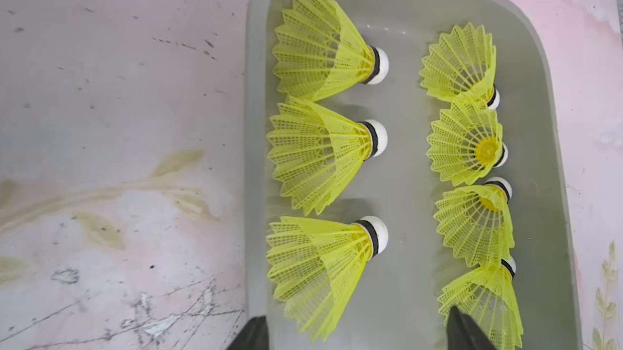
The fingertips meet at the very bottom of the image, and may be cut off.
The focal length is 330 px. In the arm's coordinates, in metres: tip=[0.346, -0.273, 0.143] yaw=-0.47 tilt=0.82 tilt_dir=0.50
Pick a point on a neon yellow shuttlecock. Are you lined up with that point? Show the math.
Neon yellow shuttlecock: at (319, 252)
Going straight down, the gripper lands at: (254, 271)
Error right in the picture ≈ 0.018 m
Error up in the picture ≈ 0.015 m
Picture right, in the arm's axes = (cos(yaw), sin(yaw)) = (cos(-0.47), sin(-0.47)) = (0.892, -0.453)
Picture up, in the arm's axes = (-sin(yaw), cos(yaw)) = (0.453, 0.892)
Move = error right · picture right + error up · picture up = 0.018 · (0.892, -0.453) + 0.015 · (0.453, 0.892) = (0.023, 0.005) m
Target = tip + move = (0.346, -0.273) + (0.023, 0.005) = (0.369, -0.268) m
Length of the move = √(0.023² + 0.005²) = 0.024 m
Lined up (within 0.02 m)? 0.024 ≥ 0.02, so no
